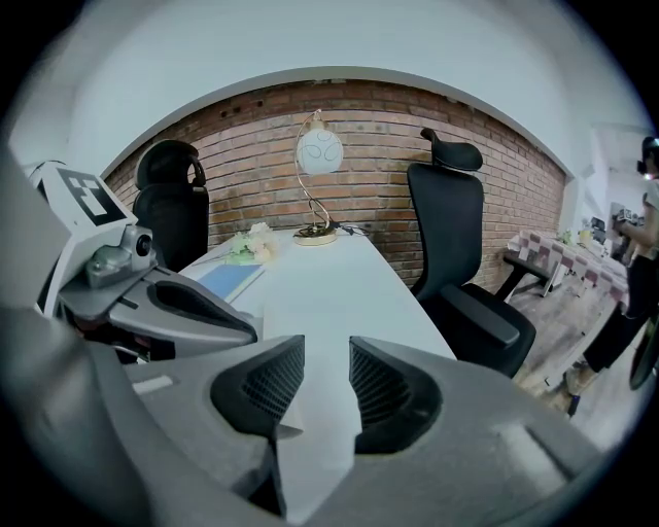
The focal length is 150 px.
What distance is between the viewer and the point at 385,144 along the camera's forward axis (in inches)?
23.28

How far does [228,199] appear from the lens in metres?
0.667

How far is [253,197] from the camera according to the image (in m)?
0.672

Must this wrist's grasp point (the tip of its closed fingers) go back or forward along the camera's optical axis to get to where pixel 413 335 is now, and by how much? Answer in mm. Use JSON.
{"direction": "forward", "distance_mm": 58}

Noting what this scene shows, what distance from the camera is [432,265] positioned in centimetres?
52.2

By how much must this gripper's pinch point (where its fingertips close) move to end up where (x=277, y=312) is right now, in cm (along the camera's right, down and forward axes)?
(-7.0, 2.7, 11.2)

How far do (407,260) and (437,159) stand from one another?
0.539 meters

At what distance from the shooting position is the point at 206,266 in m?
0.372

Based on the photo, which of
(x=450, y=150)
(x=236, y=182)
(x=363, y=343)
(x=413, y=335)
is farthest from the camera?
(x=236, y=182)

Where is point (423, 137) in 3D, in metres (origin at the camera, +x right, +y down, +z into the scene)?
(0.398, -0.511, 0.494)

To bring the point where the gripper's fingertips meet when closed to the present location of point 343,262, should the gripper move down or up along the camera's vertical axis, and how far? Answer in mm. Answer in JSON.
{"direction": "up", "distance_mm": 43}

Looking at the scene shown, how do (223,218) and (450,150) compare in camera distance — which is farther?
(223,218)

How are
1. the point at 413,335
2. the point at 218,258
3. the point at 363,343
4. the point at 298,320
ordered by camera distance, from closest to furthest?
the point at 363,343
the point at 413,335
the point at 298,320
the point at 218,258

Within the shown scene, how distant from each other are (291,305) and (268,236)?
0.243m

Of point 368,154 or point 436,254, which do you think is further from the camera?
point 368,154

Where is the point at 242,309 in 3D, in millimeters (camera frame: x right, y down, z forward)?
(-139, 81, 224)

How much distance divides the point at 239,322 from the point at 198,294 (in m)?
0.042

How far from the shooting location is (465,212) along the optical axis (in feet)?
1.731

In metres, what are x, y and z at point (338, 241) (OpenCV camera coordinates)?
(0.029, -0.056, 0.496)

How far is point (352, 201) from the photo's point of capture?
0.696 metres

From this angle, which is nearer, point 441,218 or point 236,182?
point 441,218

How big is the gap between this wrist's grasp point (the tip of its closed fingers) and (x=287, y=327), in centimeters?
10.4

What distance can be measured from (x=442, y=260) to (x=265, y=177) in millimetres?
837

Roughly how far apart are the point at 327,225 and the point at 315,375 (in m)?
0.400

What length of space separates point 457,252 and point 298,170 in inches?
30.56

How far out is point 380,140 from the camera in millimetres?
584

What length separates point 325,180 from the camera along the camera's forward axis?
657mm
